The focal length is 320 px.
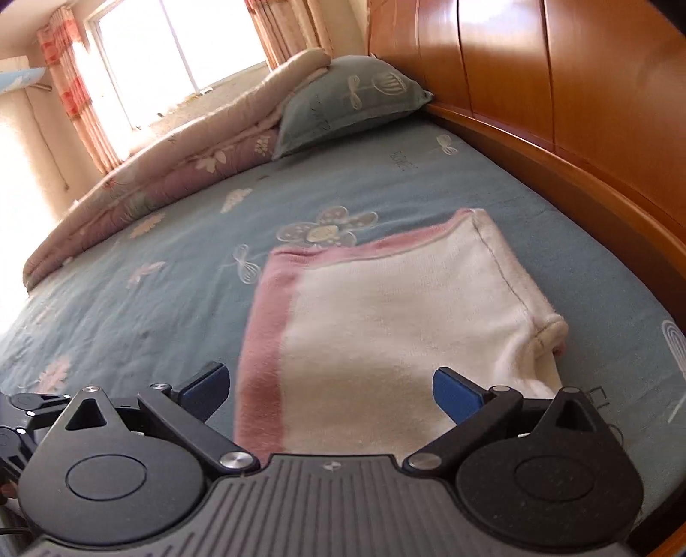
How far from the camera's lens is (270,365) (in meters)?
0.19

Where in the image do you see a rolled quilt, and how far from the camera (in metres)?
(163, 180), 0.950 metres

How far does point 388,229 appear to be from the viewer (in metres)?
0.40

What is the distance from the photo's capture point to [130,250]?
2.455ft

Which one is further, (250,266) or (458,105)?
(458,105)

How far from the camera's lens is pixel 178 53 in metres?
1.84

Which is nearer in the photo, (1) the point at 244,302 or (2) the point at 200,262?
(1) the point at 244,302

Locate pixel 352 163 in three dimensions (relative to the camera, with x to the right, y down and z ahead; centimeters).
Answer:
(4.3, -28.0, 64.3)

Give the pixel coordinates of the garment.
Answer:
[386, 325]

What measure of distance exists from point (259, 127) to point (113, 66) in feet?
8.03

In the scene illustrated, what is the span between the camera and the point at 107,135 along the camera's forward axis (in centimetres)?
196.3

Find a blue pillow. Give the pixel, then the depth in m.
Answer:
[347, 102], 0.713 m

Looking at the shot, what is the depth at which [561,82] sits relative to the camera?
0.772 feet

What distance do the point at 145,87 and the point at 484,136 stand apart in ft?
9.39

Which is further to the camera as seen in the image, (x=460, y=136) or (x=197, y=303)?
(x=460, y=136)

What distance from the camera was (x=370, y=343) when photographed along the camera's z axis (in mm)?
174

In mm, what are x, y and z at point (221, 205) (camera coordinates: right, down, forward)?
(-266, -217, 722)

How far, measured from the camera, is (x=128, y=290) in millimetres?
557

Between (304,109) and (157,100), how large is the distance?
2300 mm

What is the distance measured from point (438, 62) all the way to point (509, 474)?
779mm
